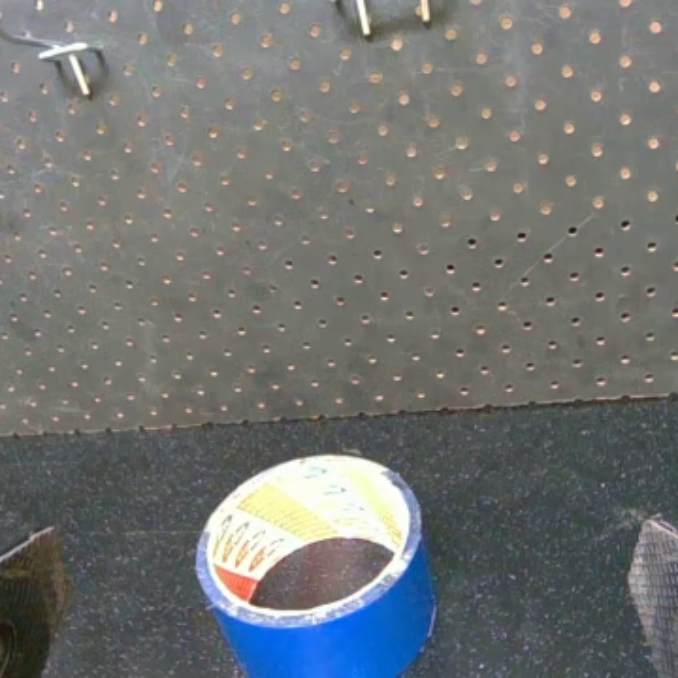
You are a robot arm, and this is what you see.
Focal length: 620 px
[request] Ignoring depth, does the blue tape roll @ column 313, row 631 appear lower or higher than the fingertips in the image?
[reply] Lower
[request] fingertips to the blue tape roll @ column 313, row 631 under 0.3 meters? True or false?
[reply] True
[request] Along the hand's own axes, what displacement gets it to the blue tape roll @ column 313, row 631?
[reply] Left: 0.013 meters, down: 0.110 meters, forward: 0.064 meters
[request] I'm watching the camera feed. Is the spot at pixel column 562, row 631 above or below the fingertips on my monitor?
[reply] Below
